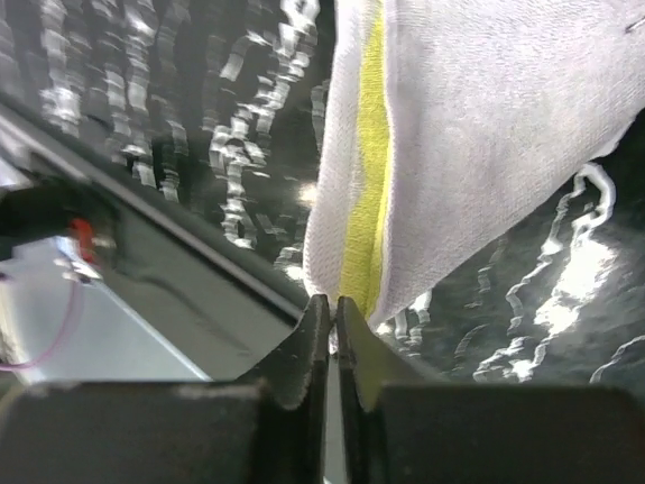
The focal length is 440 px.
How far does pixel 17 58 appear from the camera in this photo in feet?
1.609

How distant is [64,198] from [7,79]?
0.175m

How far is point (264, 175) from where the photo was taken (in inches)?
12.04

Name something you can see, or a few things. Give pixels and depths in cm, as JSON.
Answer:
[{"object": "towel", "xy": [491, 108], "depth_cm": 19.2}]

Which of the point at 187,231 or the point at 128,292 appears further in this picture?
the point at 128,292

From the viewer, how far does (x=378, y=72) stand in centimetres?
20.7

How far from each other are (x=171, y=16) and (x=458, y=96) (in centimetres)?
22.9

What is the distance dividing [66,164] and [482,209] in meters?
0.464

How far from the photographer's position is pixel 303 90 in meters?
0.264

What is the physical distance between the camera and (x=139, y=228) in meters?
0.432

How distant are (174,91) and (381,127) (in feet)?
0.678

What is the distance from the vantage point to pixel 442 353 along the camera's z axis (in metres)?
0.256

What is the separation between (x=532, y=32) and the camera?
17.7 centimetres

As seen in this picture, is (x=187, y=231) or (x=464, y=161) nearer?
(x=464, y=161)

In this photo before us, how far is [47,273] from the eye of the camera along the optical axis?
2.057 ft

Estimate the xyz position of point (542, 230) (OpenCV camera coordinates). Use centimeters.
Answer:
(10.3, -0.5, 20.2)

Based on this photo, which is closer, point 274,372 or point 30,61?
point 274,372

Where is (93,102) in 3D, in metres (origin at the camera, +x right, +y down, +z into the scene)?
(-0.215, -0.131, 0.419)
